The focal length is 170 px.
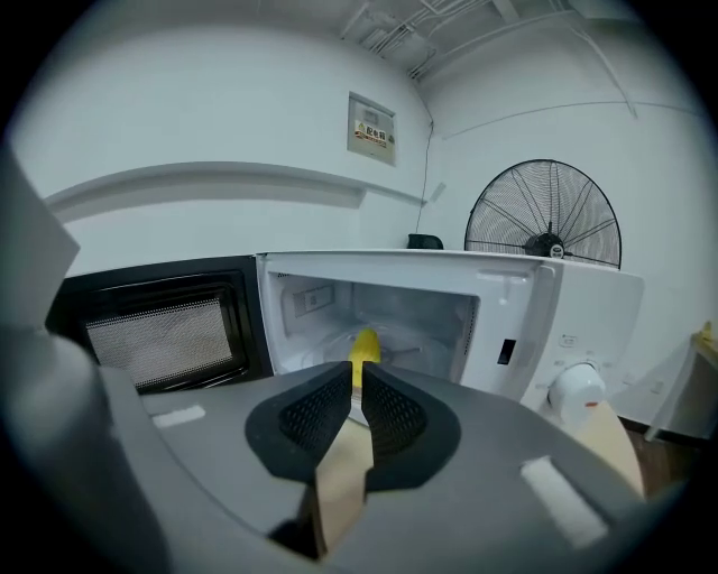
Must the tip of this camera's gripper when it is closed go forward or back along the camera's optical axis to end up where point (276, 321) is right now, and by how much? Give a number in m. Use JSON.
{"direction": "forward", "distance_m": 0.170}

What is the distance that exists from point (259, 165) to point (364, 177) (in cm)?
65.1

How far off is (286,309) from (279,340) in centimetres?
5.8

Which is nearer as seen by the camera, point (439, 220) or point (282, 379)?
point (282, 379)

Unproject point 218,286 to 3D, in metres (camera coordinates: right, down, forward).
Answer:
(-0.208, 0.007, 0.206)

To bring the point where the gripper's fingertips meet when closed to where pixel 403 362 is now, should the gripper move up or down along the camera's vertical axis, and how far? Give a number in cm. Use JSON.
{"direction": "down", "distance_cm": 10.0}

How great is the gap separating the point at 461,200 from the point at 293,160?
50.16 inches

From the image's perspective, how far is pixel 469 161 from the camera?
42.61 inches

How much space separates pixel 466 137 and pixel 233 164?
1.736m

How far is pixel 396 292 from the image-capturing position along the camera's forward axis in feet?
1.428

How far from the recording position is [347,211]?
3.868ft

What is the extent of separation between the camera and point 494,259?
0.105 metres

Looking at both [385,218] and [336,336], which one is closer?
[336,336]

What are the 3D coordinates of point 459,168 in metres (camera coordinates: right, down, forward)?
(0.840, -0.961, 1.160)

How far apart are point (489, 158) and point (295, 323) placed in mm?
1659

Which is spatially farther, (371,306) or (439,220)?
(439,220)

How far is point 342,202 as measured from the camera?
3.762 ft

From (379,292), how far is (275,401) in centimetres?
41.1

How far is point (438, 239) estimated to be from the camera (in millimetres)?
1329

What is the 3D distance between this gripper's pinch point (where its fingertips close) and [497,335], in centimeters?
11.7

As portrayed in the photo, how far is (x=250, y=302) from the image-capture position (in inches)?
9.66

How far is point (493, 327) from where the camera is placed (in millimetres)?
112

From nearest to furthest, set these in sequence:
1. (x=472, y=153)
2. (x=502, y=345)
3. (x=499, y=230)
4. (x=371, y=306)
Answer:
(x=502, y=345) < (x=371, y=306) < (x=499, y=230) < (x=472, y=153)

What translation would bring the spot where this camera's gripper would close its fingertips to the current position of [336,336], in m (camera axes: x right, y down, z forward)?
(-0.053, 0.082, 0.294)

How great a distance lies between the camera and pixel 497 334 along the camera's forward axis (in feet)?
0.361

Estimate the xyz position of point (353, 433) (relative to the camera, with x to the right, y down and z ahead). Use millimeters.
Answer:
(-9, 221, 198)

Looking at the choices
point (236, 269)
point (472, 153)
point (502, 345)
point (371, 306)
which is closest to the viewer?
point (502, 345)
